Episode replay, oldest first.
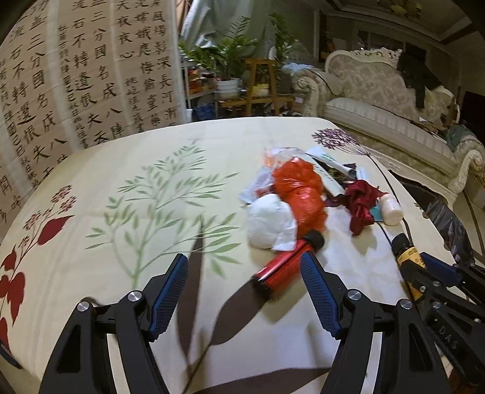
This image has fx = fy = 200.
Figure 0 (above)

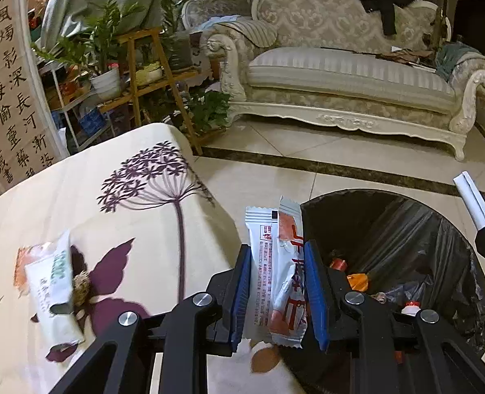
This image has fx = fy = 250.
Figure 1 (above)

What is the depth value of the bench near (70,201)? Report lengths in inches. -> About 10.0 inches from the camera.
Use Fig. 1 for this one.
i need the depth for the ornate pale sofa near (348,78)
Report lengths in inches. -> Somewhere near 45.5 inches.
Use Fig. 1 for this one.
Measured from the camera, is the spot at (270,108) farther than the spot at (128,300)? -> yes
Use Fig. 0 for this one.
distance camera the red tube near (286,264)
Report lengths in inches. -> 5.3 inches.
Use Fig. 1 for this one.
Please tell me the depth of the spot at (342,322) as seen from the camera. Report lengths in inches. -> Roughly 2.6 inches.
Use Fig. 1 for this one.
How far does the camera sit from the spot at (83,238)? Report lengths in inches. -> That's 8.2 inches.
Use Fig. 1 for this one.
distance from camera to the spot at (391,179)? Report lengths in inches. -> It's about 43.9 inches away.
